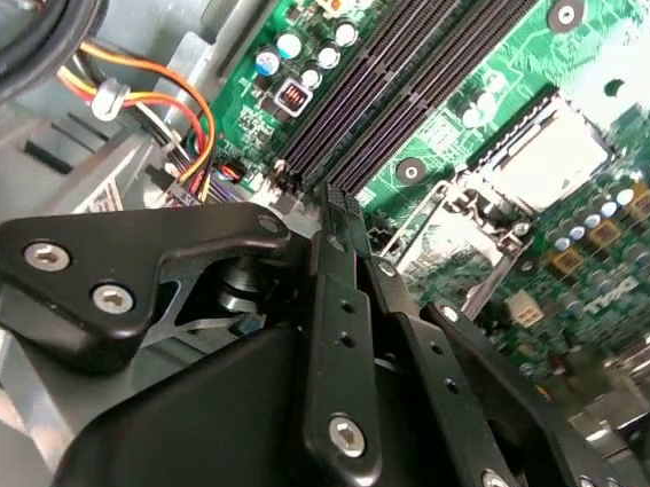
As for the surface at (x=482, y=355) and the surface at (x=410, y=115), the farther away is the surface at (x=410, y=115).
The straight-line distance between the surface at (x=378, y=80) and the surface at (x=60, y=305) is thirteen centimetres.
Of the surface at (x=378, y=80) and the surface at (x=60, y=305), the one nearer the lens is the surface at (x=60, y=305).
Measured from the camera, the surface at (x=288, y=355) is eight centimetres away.
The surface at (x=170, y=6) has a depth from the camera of seventeen centimetres.
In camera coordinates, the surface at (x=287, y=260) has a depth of eleven centimetres.
